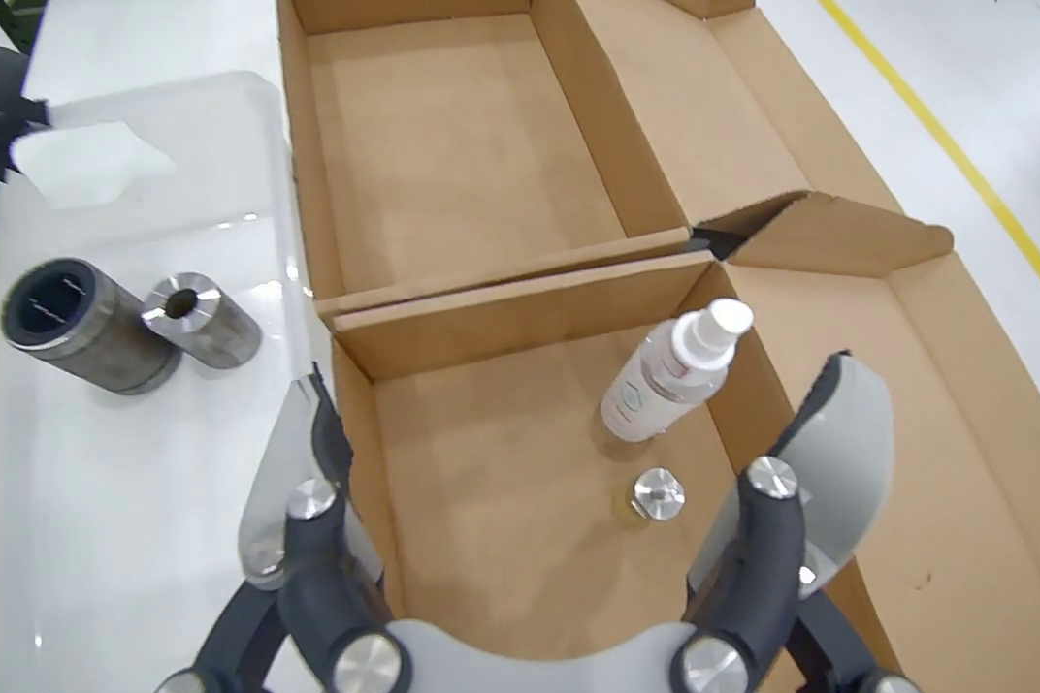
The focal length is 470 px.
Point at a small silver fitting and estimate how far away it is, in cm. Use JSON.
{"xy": [658, 492], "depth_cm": 23.2}
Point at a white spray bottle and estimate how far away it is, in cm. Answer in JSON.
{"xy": [670, 385], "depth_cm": 20.1}
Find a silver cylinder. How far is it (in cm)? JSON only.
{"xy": [200, 317], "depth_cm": 23.9}
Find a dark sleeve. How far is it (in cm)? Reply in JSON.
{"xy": [80, 325], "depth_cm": 21.0}
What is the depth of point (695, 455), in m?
0.291
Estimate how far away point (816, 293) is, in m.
0.302
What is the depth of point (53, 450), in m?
0.250
